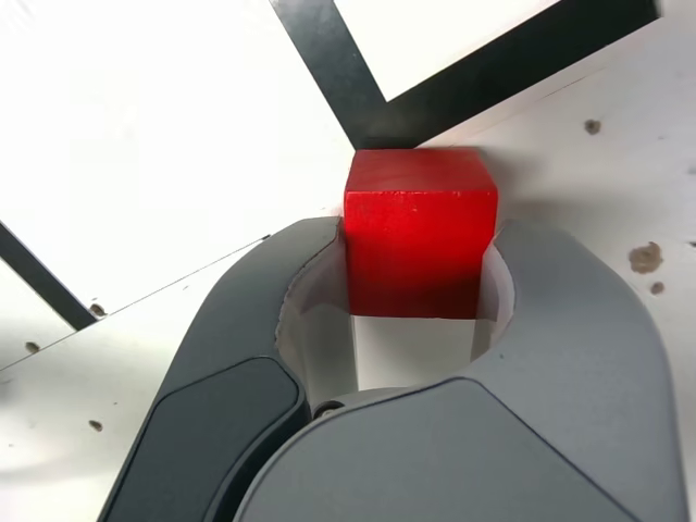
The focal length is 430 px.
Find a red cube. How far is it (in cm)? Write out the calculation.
Location: (419, 206)
Endpoints: (346, 233), (493, 233)
Size in the image = 493 - 346 = 147 px
Actual size: about 3.7 cm
Distance = focal length * actual size / size in the image = 430 * 3.7 / 147 = 10.8 cm
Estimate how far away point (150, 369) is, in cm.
23.8
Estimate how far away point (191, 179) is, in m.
0.174
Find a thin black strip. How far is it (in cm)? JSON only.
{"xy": [15, 255], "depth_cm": 21.3}
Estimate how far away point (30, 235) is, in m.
0.205
